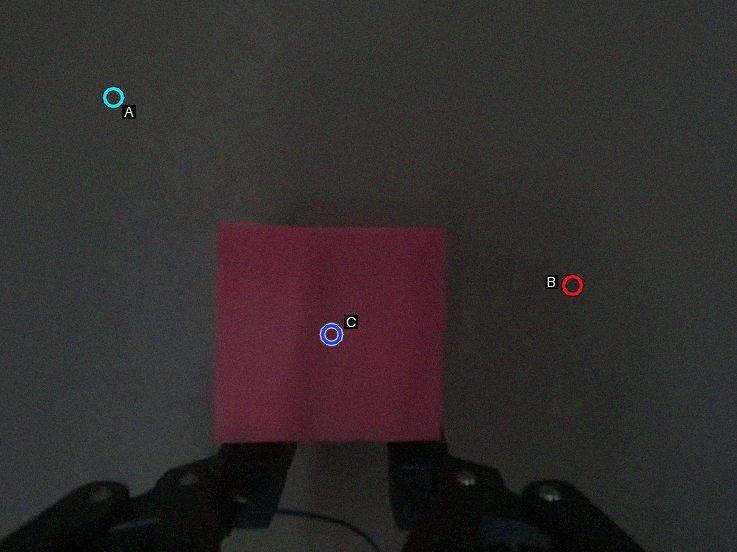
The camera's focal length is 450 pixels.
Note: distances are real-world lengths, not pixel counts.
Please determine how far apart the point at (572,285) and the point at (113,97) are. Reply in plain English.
Estimated: 19.7 centimetres.

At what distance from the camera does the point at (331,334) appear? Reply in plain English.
Approximately 11.0 centimetres.

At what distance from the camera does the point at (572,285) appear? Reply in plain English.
The camera is 19.0 centimetres from the point at (572,285).

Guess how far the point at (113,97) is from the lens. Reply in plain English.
16.4 centimetres or so.

